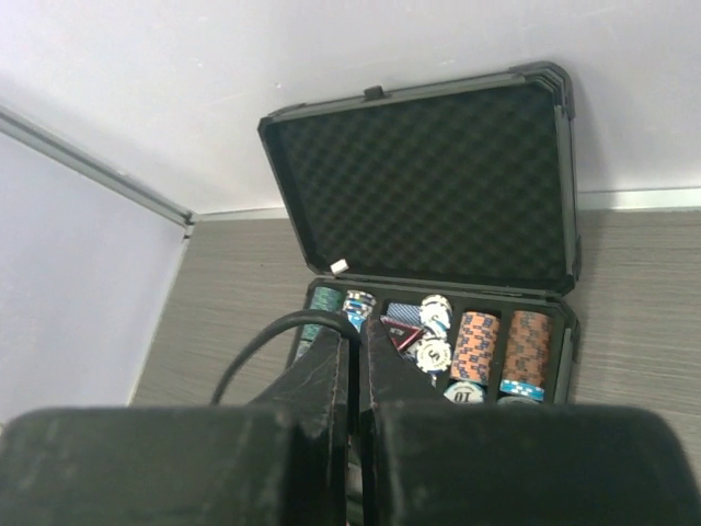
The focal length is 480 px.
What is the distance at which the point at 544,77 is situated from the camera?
35.7 cm

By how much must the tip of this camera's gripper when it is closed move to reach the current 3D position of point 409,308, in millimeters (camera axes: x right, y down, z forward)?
(67, 33, 399)

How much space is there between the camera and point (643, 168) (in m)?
0.474

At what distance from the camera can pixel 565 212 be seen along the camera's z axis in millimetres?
405

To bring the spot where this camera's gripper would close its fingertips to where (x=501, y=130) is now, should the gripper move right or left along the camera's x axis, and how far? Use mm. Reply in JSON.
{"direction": "right", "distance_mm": 131}

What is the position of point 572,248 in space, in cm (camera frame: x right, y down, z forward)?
(20.3, -1.3, 42.6)

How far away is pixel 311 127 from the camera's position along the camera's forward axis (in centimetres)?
52.3

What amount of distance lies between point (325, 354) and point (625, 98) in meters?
0.410

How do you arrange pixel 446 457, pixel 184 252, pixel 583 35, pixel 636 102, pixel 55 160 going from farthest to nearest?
pixel 184 252 → pixel 55 160 → pixel 636 102 → pixel 583 35 → pixel 446 457

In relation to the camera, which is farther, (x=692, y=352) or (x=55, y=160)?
(x=55, y=160)

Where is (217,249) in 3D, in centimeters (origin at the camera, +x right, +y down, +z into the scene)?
(-24.1, -2.5, 86.8)

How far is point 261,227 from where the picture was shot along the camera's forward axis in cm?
82.3

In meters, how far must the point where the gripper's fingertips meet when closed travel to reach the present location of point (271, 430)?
0.113

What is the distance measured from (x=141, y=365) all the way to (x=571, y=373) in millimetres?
730

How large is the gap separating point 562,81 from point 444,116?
108 millimetres

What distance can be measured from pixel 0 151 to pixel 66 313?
27.9 cm

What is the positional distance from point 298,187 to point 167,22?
22.1 cm

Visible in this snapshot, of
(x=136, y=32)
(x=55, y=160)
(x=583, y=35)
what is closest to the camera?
(x=583, y=35)

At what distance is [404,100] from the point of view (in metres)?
0.429

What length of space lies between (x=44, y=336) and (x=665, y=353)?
89.4 cm

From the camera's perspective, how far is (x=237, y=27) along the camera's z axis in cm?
45.2

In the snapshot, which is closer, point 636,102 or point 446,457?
point 446,457

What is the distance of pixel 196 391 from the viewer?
2.493ft

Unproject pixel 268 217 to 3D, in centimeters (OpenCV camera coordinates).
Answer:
(-13.9, -7.8, 82.0)

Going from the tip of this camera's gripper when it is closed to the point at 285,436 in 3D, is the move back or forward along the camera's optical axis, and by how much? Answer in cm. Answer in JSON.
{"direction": "back", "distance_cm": 11.0}

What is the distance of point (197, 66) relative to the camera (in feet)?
1.716

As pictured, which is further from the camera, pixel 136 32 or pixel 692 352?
pixel 136 32
